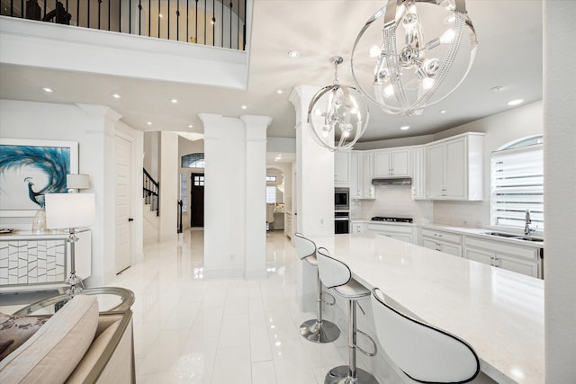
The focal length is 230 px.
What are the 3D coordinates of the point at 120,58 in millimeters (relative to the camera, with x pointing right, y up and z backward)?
(-1860, 1476, -2557)

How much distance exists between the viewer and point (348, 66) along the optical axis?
2.35 m

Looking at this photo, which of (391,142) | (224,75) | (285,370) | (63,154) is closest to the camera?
(285,370)

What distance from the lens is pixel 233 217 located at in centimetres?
404

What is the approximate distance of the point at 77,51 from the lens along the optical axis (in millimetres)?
2467

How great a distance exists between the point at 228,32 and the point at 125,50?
5.72ft

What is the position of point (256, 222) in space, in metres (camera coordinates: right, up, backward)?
(-0.54, -0.53, -3.98)

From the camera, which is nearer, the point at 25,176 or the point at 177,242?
the point at 25,176

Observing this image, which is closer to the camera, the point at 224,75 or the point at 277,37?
the point at 277,37

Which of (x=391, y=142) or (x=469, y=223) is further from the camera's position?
(x=391, y=142)

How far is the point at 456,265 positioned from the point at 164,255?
18.2ft

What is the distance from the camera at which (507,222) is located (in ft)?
11.5

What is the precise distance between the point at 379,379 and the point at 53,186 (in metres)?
4.68

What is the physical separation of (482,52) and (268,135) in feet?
12.1

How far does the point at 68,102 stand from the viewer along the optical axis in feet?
11.1

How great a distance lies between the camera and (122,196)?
4219mm

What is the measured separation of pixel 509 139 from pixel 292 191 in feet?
14.5

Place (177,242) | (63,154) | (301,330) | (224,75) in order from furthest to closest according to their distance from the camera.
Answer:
(177,242)
(63,154)
(224,75)
(301,330)

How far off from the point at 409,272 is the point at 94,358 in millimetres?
1747

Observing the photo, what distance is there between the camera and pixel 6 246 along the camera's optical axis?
9.44 feet

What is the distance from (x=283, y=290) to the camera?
3428mm

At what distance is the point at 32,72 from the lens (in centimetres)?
251

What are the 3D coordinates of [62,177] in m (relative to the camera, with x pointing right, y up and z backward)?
(-3.34, 0.21, -3.41)
